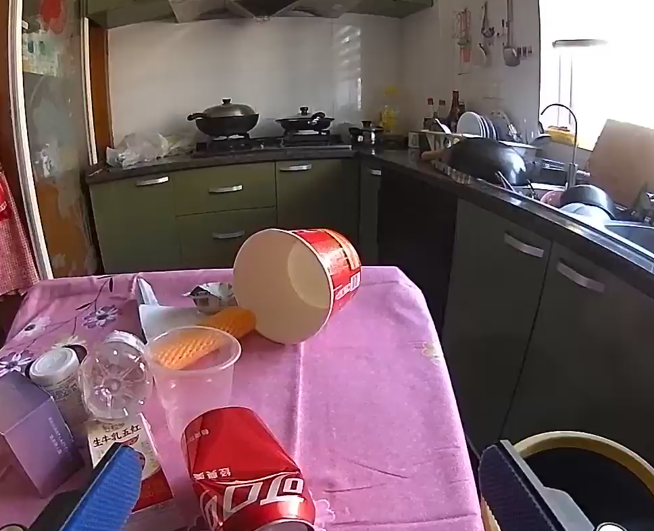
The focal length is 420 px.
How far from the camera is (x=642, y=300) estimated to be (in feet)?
1.837

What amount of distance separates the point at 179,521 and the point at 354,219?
1.830 m

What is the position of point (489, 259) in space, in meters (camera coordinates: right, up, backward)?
(0.423, 0.027, -1.033)

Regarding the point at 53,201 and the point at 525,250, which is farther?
the point at 53,201

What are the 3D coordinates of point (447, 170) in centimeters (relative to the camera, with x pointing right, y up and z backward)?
(38.3, 31.1, -127.3)

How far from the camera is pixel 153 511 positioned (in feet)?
0.586

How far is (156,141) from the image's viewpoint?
189.4 centimetres

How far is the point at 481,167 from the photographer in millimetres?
1151

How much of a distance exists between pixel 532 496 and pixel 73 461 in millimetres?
285

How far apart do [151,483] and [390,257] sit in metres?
1.575

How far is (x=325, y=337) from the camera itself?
40.7 cm

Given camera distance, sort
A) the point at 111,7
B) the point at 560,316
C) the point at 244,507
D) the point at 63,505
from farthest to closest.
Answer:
the point at 111,7, the point at 560,316, the point at 244,507, the point at 63,505

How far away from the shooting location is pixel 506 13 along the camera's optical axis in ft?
4.820

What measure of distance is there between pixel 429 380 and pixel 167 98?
7.229 feet

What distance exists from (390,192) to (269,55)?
1.157 meters

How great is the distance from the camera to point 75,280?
0.556m

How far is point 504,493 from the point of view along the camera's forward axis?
82 mm

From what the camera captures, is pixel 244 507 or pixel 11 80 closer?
pixel 244 507

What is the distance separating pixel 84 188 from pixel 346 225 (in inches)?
48.68

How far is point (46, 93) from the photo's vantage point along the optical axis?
1230mm

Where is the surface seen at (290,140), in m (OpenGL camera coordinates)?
(-0.174, 0.624, -1.994)

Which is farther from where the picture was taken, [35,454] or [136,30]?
[136,30]

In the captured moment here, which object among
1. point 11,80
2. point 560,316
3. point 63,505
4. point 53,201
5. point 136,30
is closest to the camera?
point 63,505
